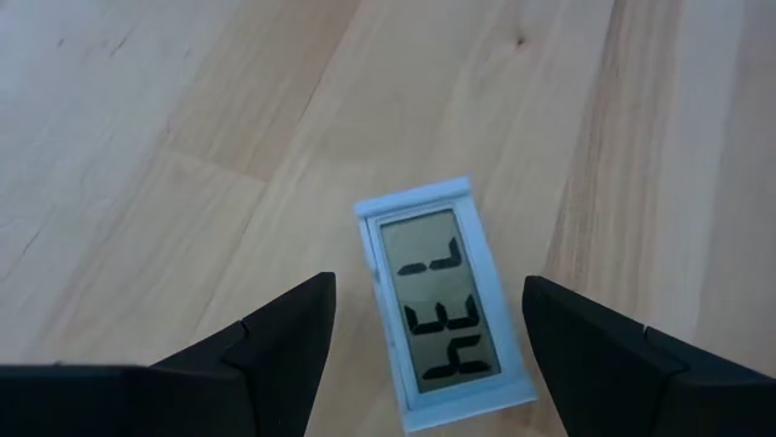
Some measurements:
grip width for the display at (x=438, y=296) (centimeters): 2.2
true length of the display at (x=438, y=296) (centimeters): 4.6
